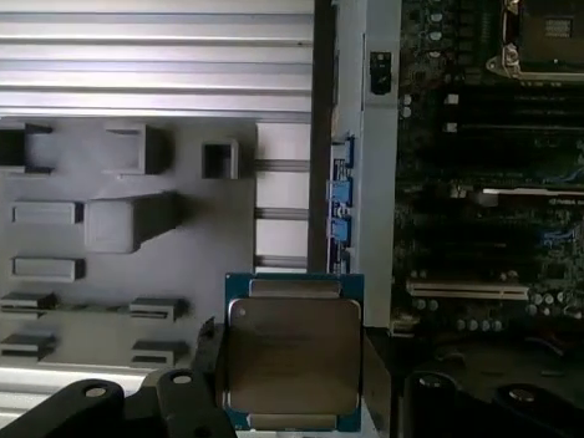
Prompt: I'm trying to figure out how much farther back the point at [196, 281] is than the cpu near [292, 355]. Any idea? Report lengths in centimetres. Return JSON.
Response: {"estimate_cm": 24.2}

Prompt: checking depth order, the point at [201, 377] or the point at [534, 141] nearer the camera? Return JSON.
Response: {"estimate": "point at [201, 377]"}

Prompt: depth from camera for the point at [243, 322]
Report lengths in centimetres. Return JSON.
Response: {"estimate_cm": 15.9}

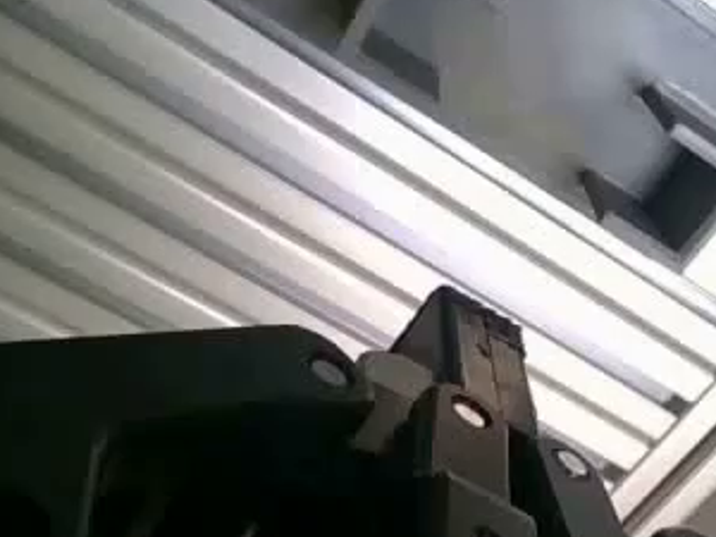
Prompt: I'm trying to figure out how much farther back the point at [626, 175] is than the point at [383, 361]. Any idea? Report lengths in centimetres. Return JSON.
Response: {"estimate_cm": 18.7}

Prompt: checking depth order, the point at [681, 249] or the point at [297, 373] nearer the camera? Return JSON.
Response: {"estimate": "point at [297, 373]"}

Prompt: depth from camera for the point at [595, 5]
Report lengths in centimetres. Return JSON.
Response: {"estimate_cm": 29.6}

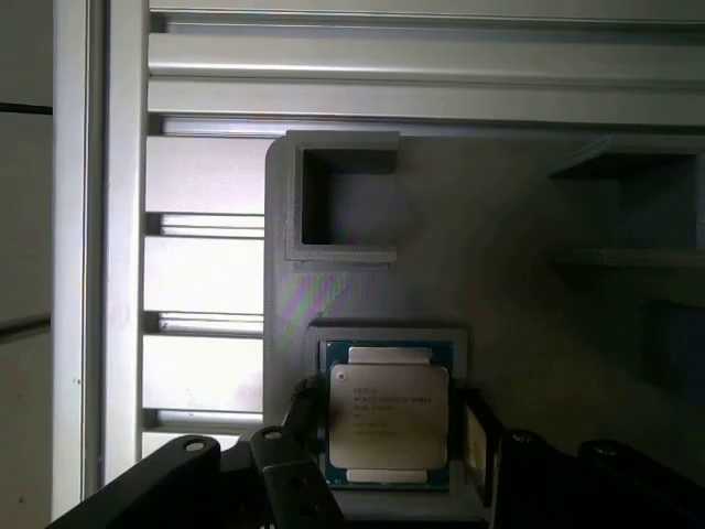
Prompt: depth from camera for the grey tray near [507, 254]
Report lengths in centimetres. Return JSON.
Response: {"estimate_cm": 16.4}

